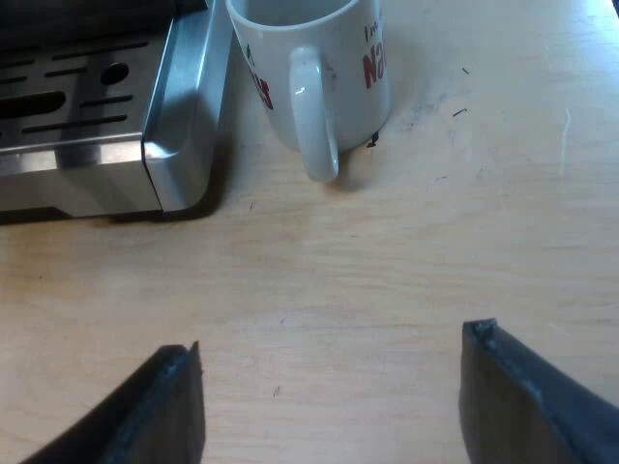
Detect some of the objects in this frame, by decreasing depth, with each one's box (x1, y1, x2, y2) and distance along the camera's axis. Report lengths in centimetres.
1. silver metal coffee machine: [0, 0, 232, 217]; 34.4 cm
2. white mug: [226, 0, 391, 182]; 29.3 cm

